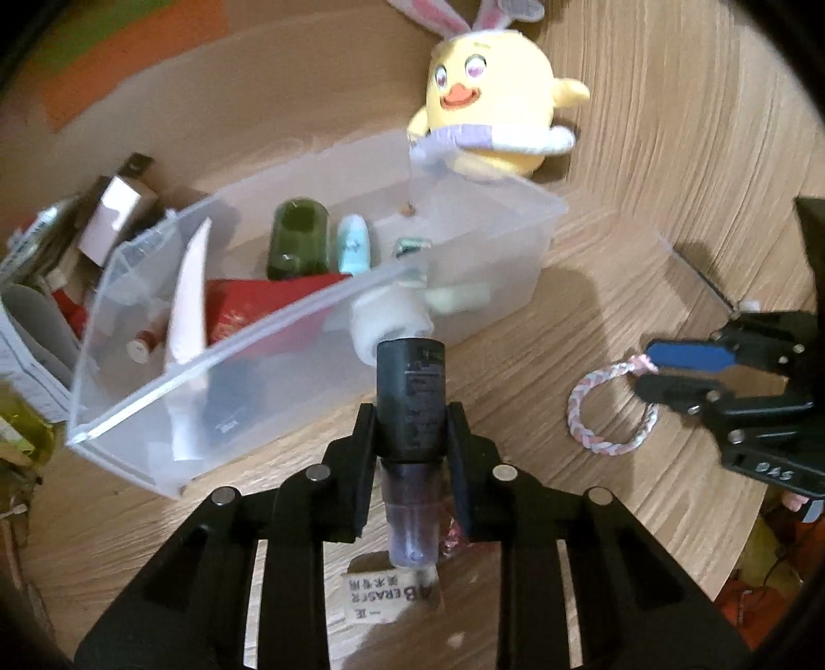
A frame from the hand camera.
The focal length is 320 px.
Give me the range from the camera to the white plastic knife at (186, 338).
Around 5.6 inches
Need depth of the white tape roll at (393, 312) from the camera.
Around 5.0 inches
